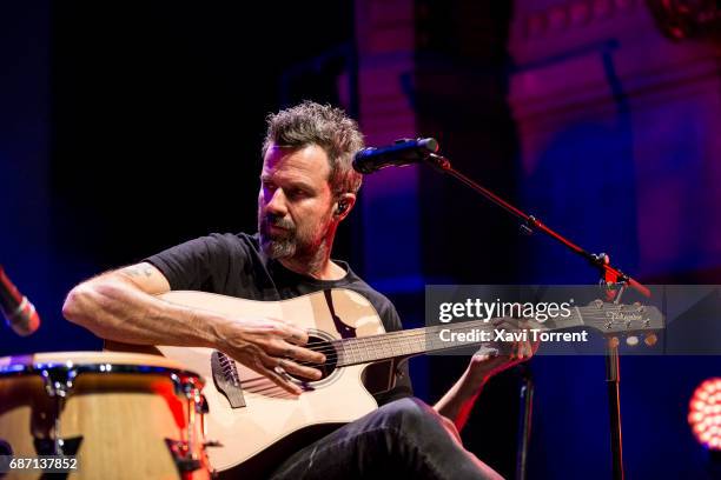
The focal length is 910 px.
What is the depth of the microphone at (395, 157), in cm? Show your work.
Opposite edges: (352, 164), (439, 145)
Physical size across the line of sight ≈ 25.9 cm
Size in the image = √((439 - 352)² + (164 - 145)²) = 89 px
Depth = focal length × physical size / size in the image = 910 × 25.9 / 89 = 264.8 cm
